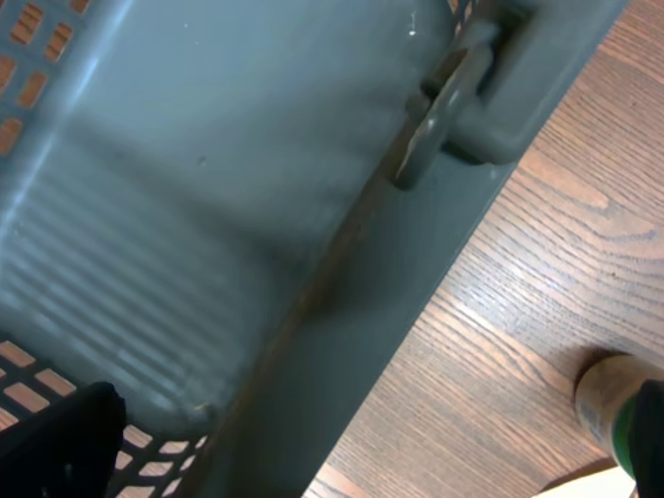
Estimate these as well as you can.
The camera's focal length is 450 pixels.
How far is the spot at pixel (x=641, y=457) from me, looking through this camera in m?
0.086
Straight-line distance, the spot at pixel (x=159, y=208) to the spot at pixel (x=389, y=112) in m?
0.175
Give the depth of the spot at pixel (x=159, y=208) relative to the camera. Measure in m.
0.329
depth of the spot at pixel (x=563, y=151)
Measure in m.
0.312
